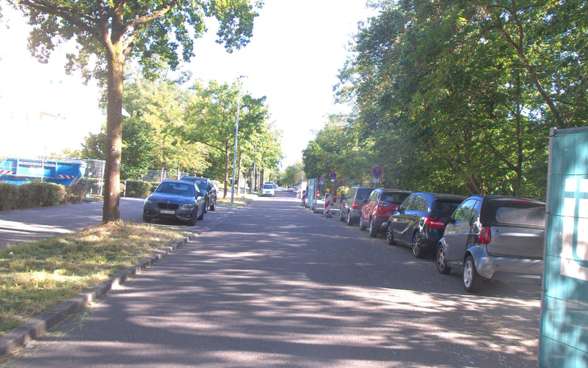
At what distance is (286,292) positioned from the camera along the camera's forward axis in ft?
24.6

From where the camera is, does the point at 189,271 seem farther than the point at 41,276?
Yes

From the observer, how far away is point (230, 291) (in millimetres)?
7537

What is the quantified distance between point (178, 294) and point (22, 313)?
7.08ft

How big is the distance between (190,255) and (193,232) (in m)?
4.95

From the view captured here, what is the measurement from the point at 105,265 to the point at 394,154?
21.7m

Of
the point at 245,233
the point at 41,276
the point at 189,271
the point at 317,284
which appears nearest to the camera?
the point at 41,276

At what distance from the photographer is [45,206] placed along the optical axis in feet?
65.8

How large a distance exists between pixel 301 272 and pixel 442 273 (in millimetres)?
2785

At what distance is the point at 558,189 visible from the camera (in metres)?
3.88

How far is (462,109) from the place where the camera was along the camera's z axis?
1686 cm

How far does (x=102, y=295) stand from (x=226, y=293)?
1.63 m

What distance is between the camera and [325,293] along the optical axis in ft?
24.5

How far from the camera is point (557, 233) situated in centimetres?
390

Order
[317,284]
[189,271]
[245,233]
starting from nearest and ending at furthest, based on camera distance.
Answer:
[317,284], [189,271], [245,233]

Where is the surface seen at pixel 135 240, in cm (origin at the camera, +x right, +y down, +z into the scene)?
(-365, 124, 1189)

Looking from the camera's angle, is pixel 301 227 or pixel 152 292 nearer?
pixel 152 292

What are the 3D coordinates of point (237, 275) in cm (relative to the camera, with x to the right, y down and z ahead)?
(-97, 149, 884)

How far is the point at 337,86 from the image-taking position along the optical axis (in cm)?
4166

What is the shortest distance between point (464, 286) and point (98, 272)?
596cm

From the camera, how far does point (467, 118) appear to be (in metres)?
16.3

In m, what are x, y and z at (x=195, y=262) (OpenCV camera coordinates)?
(-1.94, 1.47, 10.20)
